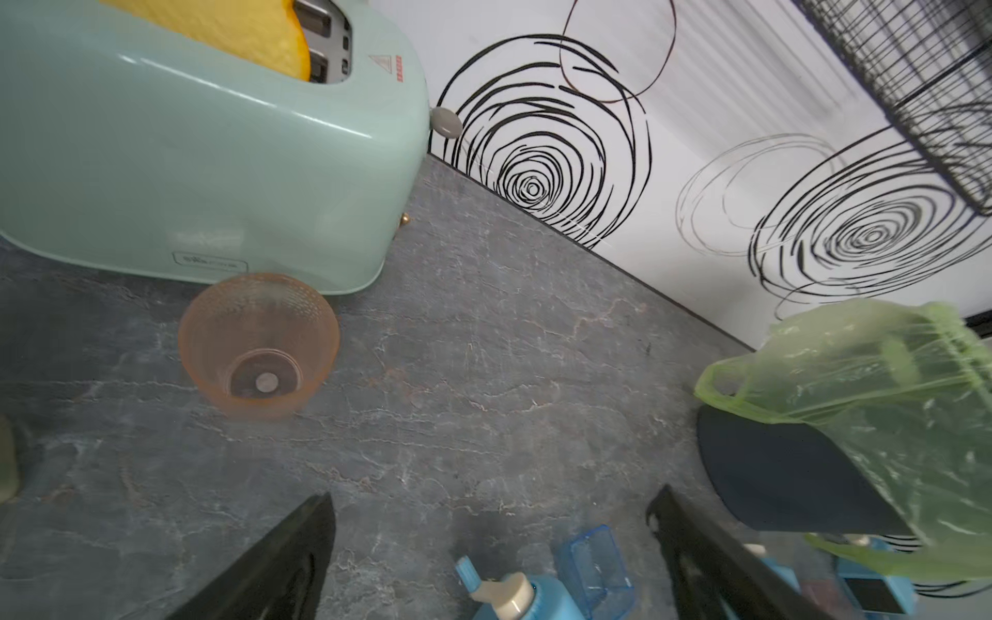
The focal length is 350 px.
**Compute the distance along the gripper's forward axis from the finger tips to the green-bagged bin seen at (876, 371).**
0.197 meters

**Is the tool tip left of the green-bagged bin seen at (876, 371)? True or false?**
true

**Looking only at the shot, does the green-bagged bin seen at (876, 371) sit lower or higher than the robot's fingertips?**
higher

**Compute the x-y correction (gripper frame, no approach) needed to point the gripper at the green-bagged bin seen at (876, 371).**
right 0.351 meters and down 0.098 meters

